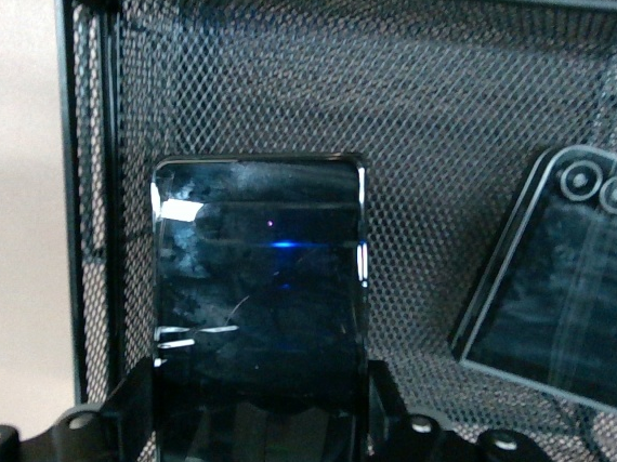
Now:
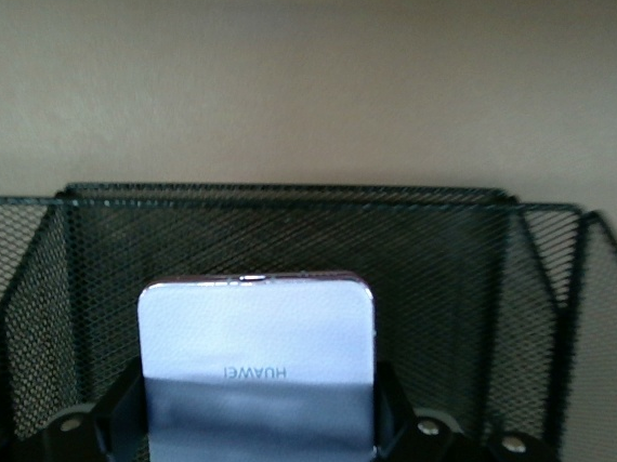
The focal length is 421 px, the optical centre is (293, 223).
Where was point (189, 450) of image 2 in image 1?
out of view
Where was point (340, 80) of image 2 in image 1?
out of view
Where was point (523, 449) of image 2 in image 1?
on the gripper
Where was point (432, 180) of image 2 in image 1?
out of view
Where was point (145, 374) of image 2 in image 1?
on the gripper
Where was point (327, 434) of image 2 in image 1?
out of view
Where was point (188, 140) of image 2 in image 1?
out of view
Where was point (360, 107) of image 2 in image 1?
out of view
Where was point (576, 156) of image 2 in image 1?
out of view
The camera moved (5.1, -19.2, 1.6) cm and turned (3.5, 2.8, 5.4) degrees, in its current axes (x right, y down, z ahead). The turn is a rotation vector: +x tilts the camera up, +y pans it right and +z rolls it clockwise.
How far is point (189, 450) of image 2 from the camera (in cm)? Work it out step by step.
In image 1: out of view, so can't triangulate
Depth by eye: about 13.6 cm
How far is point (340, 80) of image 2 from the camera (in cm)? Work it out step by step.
In image 1: out of view, so can't triangulate
Depth by eye: about 22.1 cm
